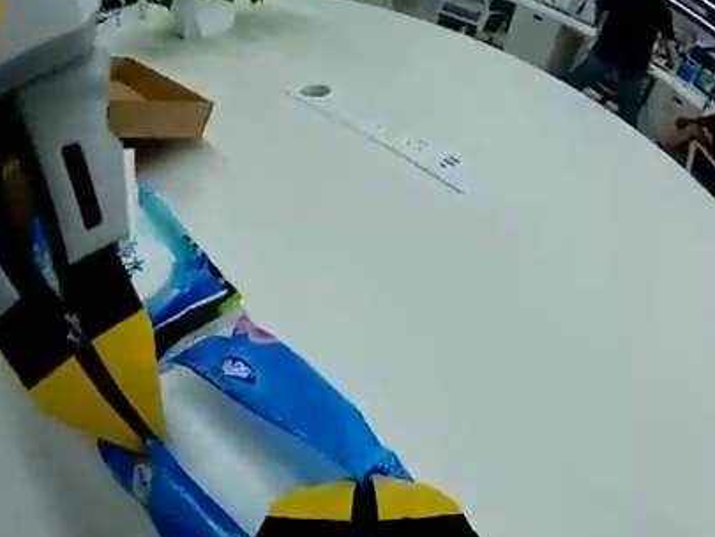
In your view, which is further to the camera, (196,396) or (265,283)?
(265,283)

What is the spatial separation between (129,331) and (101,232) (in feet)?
0.100

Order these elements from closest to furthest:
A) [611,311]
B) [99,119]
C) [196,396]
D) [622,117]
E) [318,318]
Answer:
[99,119] → [196,396] → [318,318] → [611,311] → [622,117]

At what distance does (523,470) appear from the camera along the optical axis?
182mm

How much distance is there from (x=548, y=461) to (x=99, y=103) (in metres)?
0.276

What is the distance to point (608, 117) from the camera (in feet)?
1.973

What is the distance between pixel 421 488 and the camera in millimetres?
87

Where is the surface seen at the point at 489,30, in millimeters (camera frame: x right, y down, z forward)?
(1100, -2086, 2584)

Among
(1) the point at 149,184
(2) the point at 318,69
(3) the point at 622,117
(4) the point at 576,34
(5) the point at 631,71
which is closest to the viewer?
(1) the point at 149,184

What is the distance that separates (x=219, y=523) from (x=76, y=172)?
11.8 centimetres

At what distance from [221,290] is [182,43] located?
719 millimetres

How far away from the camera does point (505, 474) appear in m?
0.181

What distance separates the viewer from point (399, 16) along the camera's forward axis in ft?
2.761

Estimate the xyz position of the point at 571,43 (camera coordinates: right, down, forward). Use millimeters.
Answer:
(1707, -1925, 2278)

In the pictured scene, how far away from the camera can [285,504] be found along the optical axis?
0.080m

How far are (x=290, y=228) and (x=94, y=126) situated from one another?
0.676ft

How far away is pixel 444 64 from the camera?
592 millimetres

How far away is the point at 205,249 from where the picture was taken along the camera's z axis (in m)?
0.267

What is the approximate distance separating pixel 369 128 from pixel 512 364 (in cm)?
29.3

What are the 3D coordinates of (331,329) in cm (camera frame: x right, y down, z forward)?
(-1.7, 3.8, 23.3)

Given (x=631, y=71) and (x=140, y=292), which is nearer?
(x=140, y=292)

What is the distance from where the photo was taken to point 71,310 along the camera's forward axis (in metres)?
0.087
